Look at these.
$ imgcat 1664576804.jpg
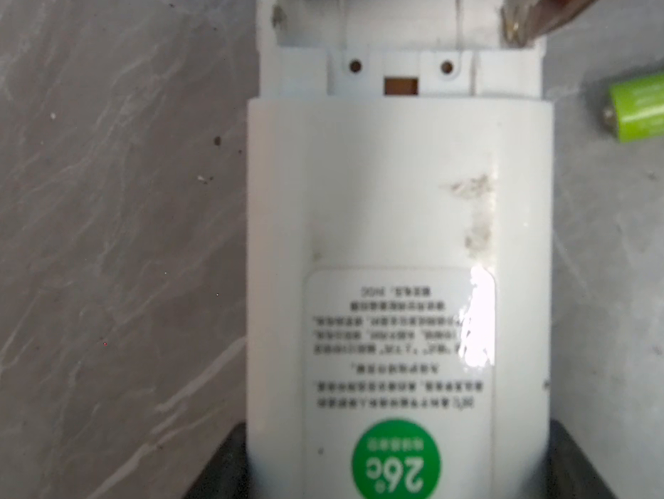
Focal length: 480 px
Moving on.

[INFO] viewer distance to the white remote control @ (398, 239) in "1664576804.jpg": 8 centimeters
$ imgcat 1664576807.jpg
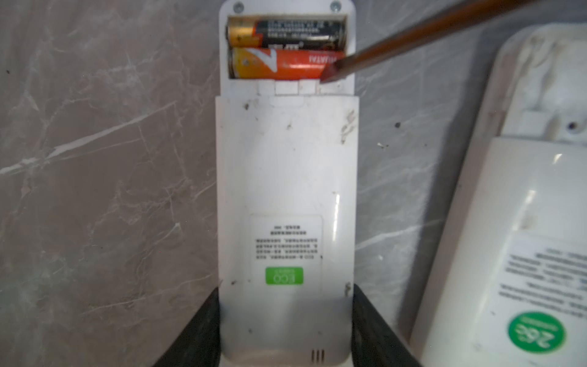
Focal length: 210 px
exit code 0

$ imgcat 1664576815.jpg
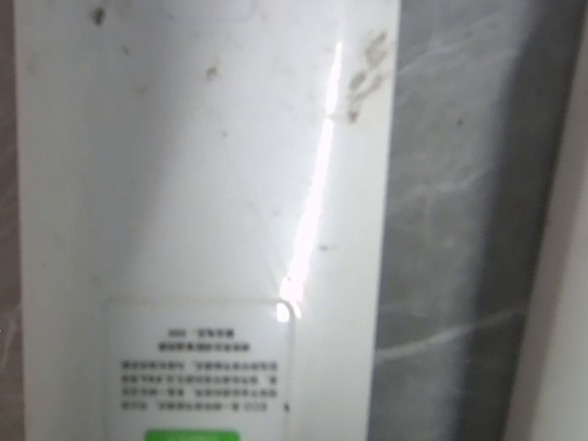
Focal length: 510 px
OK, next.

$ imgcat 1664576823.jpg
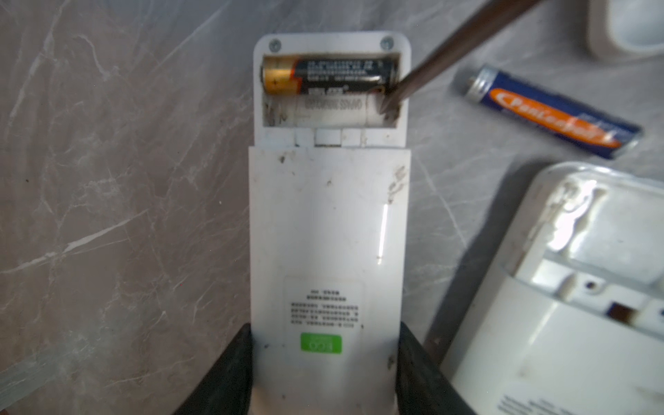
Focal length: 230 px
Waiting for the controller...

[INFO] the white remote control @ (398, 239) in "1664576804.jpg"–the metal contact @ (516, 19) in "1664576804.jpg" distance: 4 centimeters
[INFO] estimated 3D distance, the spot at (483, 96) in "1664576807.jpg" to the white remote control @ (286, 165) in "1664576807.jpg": 8 centimeters
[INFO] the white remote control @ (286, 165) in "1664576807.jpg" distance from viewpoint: 8 centimeters
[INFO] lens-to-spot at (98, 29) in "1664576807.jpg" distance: 13 centimeters
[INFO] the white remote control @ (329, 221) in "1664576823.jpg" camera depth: 8 centimeters
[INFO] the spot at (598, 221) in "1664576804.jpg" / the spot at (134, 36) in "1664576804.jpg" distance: 12 centimeters
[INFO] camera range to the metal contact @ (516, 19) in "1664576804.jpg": 8 centimeters
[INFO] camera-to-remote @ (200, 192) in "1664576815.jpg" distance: 7 centimeters
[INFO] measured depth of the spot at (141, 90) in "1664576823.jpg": 14 centimeters
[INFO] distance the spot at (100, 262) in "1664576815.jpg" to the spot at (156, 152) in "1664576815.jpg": 2 centimeters
